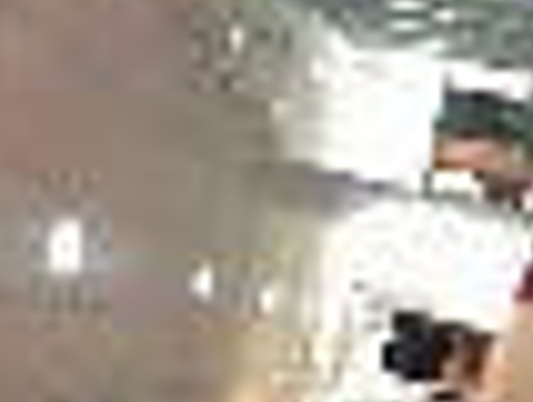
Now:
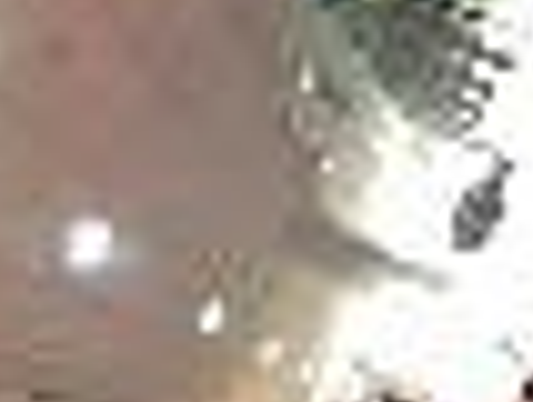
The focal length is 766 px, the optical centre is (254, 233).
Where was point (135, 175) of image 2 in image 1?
[98, 170]
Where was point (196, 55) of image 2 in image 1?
[127, 39]
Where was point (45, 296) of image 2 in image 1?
[41, 310]
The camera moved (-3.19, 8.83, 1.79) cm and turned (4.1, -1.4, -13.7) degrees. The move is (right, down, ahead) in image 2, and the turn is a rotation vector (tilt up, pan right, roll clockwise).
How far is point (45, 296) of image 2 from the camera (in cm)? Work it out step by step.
Same point in image 1: (41, 310)
Lens distortion: small
With the camera's turn undone = (41, 310) rotated by (-4.1, 1.4, 13.7) degrees = (41, 314)
Shift in y = 314 - 296 = 18 px
Pixels from centre = 314 - 233 = 81 px
Depth = (focal length * move down - pixels from centre * move ahead) / shift = (766 * 8.83 - 81 * 1.79) / 18 = (6763.78 - 144.99) / 18 = 6618.79 / 18 = 367.7 cm
